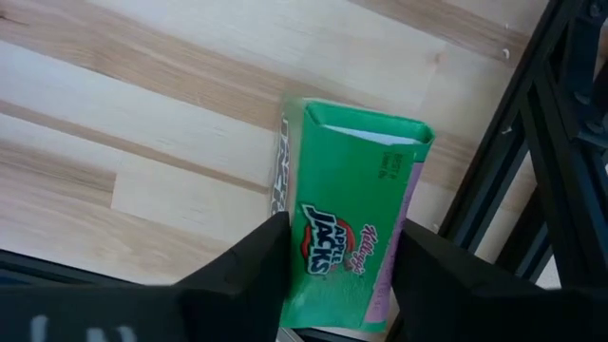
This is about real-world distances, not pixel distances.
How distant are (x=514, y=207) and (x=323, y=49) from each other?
0.580ft

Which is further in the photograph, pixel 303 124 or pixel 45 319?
pixel 303 124

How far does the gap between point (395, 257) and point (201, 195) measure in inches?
6.51

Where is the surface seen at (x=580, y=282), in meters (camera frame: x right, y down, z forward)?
(0.115, 0.045, 0.127)

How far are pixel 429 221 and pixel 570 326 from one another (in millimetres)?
205

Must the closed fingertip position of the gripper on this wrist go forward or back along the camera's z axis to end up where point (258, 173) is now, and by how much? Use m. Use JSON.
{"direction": "forward", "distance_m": 0.109}

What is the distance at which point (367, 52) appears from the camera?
198mm

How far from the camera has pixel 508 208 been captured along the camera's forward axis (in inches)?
8.73

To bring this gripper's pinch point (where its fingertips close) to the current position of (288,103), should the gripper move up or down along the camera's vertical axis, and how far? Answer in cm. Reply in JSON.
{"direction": "up", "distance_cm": 6.5}

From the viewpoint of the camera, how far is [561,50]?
17.6cm

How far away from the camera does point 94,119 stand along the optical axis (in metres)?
0.204

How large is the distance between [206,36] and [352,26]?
0.093 m

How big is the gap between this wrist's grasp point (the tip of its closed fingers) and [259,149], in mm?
118

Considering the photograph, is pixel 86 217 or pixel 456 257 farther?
pixel 86 217

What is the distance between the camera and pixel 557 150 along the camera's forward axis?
15.6 cm

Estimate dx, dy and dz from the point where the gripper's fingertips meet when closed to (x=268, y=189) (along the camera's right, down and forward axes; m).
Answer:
(-0.038, -0.007, 0.112)

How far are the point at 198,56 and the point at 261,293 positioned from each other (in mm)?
171

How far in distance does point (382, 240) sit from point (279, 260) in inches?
1.16

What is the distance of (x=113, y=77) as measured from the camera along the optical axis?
0.197m

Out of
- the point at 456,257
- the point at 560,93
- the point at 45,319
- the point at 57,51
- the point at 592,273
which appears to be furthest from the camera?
the point at 57,51

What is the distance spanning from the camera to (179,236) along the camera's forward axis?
0.229 m

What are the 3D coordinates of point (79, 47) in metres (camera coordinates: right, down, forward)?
(-0.143, -0.080, 0.191)

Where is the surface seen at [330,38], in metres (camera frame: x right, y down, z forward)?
(0.015, -0.086, 0.195)

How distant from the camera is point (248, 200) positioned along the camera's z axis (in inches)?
8.81

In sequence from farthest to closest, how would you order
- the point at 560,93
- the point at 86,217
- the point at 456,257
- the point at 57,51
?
the point at 86,217
the point at 57,51
the point at 560,93
the point at 456,257

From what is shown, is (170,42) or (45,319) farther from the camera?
(170,42)

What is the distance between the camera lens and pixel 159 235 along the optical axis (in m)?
0.229
